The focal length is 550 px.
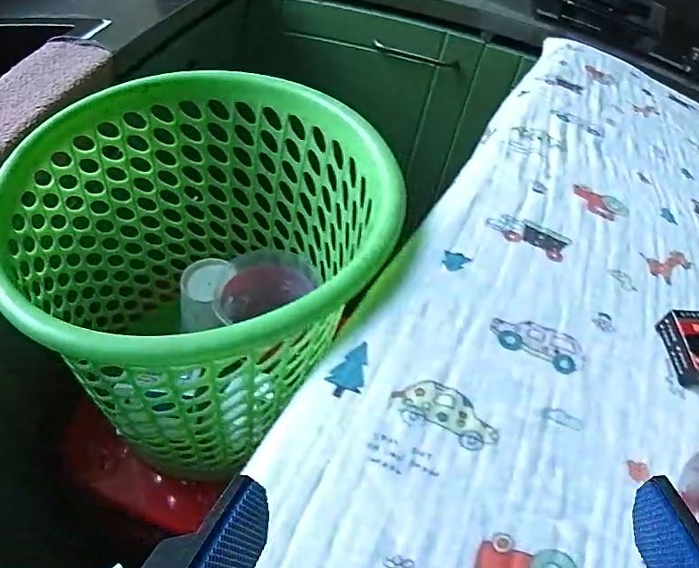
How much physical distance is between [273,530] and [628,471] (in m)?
0.170

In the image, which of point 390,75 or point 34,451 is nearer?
point 34,451

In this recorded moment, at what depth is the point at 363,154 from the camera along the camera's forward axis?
1.207 ft

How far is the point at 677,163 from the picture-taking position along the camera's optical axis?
18.16 inches

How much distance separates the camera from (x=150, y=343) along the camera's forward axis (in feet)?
0.773

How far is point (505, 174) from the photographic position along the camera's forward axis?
0.387 metres

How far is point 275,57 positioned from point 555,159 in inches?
23.27

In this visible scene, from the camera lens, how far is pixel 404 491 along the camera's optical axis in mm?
217

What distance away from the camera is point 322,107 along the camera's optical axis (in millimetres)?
396

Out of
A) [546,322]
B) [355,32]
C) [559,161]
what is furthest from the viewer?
[355,32]

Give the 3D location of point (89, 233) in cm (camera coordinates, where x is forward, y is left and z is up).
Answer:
(41.7, 21.5, 4.5)

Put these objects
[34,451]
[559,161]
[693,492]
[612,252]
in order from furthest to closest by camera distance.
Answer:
[34,451] → [559,161] → [612,252] → [693,492]

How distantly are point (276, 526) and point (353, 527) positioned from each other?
3.1 centimetres

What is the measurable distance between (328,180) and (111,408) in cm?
22.7

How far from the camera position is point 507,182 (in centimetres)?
38.0

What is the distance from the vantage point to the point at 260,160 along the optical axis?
448 millimetres

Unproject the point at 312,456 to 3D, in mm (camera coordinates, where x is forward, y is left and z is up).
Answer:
(224, 17, -72)

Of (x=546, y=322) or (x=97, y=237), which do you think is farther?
(x=97, y=237)

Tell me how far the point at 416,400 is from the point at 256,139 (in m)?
0.276

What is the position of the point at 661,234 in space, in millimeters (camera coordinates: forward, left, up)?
(370, -234, 43)

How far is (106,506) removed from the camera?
1.403ft

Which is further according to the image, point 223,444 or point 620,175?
point 620,175

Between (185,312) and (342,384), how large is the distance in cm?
27.0
